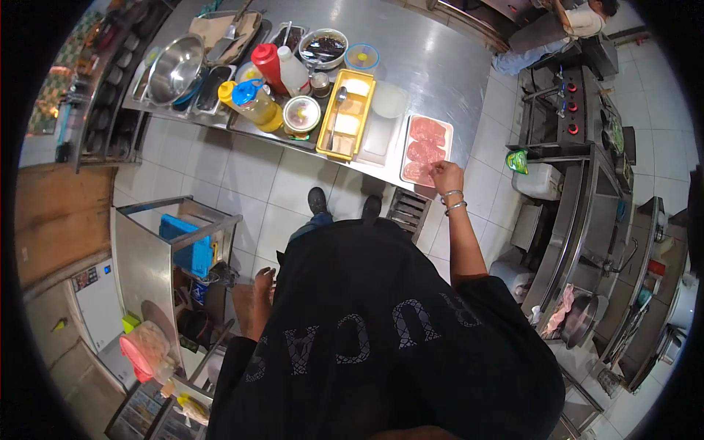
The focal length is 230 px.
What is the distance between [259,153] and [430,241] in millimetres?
1263

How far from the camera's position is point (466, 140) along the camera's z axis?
65.4 centimetres

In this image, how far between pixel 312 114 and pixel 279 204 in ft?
3.10

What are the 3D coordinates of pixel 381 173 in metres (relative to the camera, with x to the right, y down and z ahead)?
(0.063, -0.142, 0.657)

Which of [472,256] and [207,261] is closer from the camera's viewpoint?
[472,256]

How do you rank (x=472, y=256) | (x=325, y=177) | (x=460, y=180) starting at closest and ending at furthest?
(x=472, y=256), (x=460, y=180), (x=325, y=177)

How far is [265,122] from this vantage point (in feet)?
1.72

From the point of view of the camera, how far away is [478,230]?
153.2cm

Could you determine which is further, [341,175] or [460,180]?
[341,175]

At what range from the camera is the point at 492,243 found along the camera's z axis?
1.52 meters

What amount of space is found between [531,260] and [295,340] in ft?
5.90

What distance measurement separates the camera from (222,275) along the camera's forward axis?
1.28 meters

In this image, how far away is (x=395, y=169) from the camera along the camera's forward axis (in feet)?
2.15

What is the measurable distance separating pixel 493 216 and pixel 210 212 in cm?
205.1

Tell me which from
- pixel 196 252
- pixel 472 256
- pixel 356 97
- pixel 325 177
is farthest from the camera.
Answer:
pixel 325 177

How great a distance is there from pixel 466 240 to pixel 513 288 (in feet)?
3.87

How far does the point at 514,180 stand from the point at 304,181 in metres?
1.51

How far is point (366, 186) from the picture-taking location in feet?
4.65

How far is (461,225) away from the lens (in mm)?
485

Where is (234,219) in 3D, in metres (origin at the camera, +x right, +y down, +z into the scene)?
(-0.793, -0.014, 1.261)

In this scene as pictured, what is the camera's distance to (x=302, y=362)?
0.20m

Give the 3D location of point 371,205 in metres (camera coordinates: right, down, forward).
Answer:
(0.066, -0.101, 1.416)

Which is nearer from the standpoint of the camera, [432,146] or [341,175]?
[432,146]
